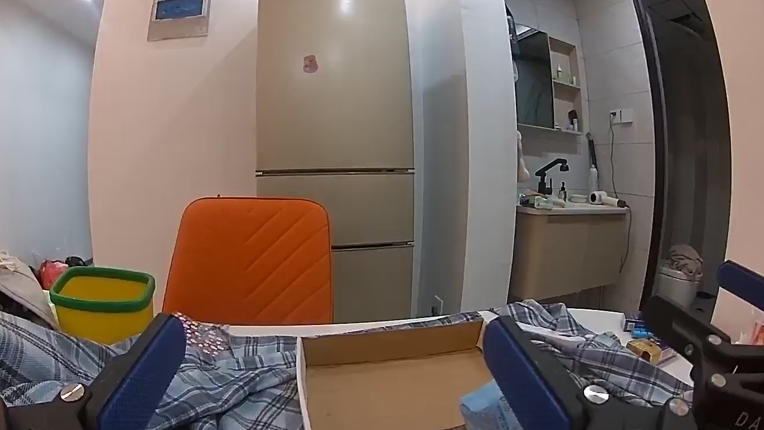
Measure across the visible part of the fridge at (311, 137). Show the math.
Real span ≈ 50.9 cm
Opposite edges: (257, 137), (412, 137)
Span in pixels = 412 − 257 = 155 px
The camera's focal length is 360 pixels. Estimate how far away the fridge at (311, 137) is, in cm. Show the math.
Distance = focal length × real span ÷ span in pixels = 360 × 50.9 ÷ 155 = 118.2 cm
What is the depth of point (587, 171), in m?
1.806
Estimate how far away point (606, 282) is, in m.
1.451
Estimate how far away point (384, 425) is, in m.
0.282
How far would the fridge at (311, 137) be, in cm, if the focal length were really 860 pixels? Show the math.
Distance = focal length × real span ÷ span in pixels = 860 × 50.9 ÷ 155 = 282.4 cm
